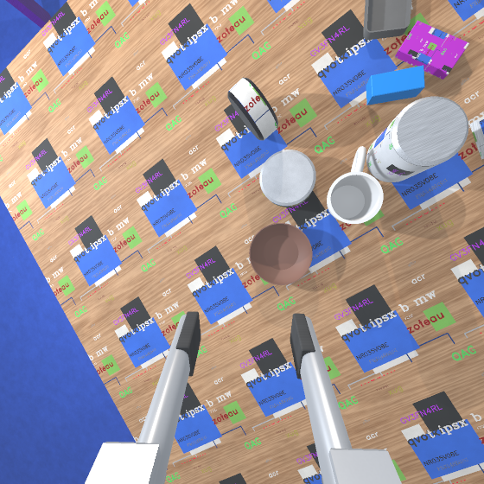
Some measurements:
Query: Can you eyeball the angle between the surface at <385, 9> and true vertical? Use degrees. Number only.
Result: 90
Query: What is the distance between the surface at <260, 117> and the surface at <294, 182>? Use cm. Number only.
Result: 10
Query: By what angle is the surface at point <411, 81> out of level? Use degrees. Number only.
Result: 0
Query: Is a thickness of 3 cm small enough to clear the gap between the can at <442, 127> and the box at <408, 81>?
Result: Yes
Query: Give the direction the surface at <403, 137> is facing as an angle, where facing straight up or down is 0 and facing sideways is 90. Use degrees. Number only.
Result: 0
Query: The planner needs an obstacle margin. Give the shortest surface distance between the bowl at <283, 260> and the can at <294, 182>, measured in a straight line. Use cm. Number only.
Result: 3
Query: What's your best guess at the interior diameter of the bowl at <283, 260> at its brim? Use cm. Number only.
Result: 10
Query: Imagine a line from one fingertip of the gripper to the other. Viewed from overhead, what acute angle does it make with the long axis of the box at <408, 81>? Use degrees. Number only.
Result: 5
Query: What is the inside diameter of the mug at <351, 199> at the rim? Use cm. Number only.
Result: 6
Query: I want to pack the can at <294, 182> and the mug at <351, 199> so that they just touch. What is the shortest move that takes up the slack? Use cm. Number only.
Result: 2
